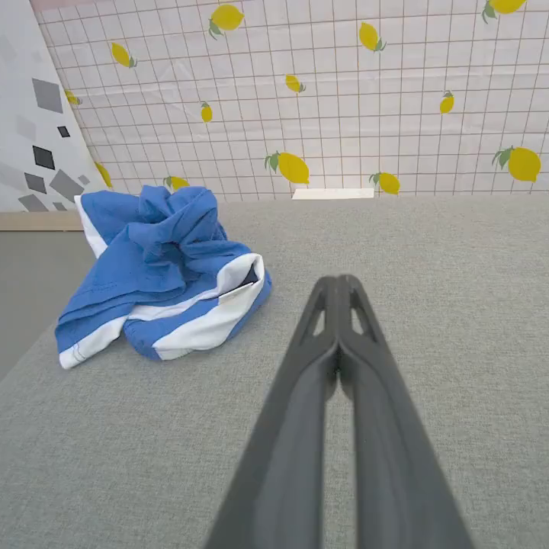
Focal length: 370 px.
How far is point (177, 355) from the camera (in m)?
0.294
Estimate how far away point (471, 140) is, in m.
0.896
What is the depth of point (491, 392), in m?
0.243
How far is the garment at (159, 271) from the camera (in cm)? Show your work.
Actual size: about 14.5 cm
Edges: (152, 187), (168, 359)
Size in pixels = sqrt((168 - 152)^2 + (359 - 187)^2) = 173 px
Distance from the camera = focal length * actual size / size in pixels = 370 * 14.5 / 173 = 31.0 cm
